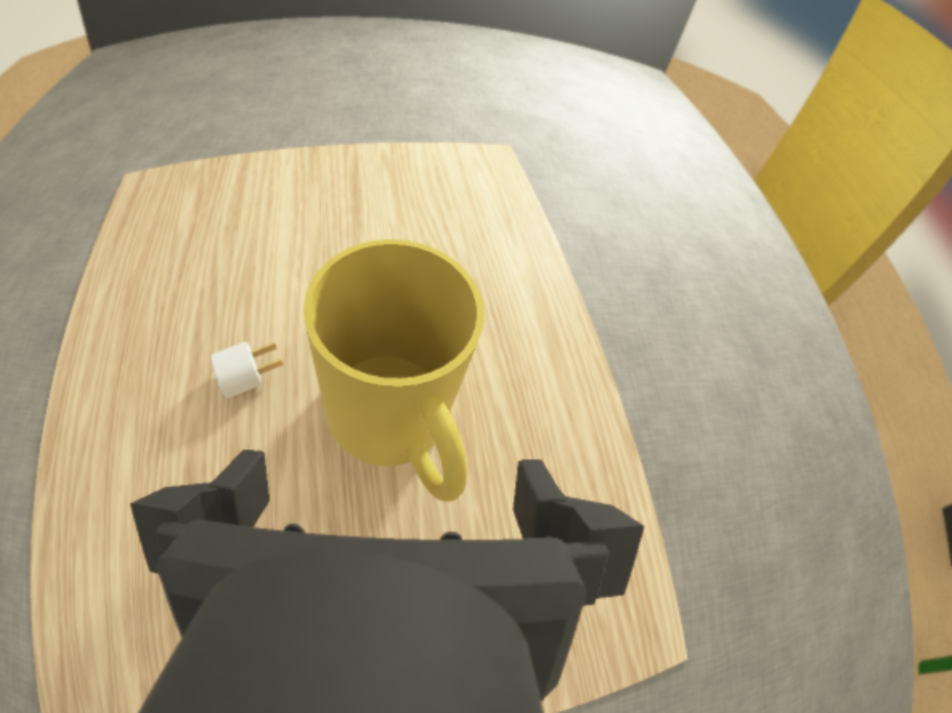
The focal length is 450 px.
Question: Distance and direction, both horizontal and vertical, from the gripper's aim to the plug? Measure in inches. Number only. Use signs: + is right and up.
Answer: (-3.7, +0.6)

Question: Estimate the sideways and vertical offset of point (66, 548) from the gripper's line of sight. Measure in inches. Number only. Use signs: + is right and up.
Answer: (-8.1, -3.2)

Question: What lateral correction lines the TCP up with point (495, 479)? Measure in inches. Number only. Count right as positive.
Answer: +2.1

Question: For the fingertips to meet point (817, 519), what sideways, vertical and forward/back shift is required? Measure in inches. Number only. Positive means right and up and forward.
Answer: (+13.3, -4.4, +3.5)

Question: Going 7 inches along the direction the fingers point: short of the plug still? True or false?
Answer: False

